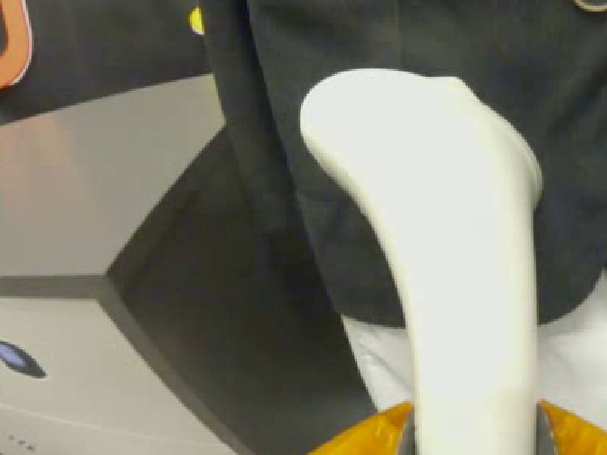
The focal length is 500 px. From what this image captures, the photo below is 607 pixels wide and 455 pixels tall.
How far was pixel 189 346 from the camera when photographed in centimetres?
25.4

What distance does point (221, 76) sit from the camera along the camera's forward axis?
0.280m

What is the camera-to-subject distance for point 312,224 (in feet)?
0.896

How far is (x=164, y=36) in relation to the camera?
0.705m

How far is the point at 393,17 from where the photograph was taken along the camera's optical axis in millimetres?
198

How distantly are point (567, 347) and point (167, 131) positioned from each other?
0.997ft

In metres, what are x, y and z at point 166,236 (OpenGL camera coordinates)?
(-0.071, -0.006, -0.246)

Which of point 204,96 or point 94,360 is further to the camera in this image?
point 204,96

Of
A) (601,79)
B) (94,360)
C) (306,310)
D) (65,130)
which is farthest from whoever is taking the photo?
(65,130)

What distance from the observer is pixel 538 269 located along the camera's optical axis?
0.223m

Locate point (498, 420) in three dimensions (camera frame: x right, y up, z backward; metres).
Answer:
(0.044, -0.056, -0.108)

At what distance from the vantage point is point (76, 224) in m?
0.243

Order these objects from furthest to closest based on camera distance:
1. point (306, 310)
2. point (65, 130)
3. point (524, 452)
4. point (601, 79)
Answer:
point (65, 130), point (306, 310), point (601, 79), point (524, 452)

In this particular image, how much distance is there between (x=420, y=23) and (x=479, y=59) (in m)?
0.032

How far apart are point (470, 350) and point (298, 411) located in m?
0.283

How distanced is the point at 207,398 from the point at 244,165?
0.159 metres

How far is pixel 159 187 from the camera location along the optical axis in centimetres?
25.6

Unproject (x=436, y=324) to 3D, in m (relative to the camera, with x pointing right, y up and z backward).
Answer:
(0.033, -0.029, -0.122)

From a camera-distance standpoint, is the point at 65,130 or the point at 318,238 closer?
the point at 318,238

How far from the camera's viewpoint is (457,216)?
0.421ft

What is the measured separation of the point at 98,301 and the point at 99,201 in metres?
0.074

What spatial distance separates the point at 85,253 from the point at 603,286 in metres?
0.265

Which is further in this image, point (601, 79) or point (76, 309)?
point (76, 309)
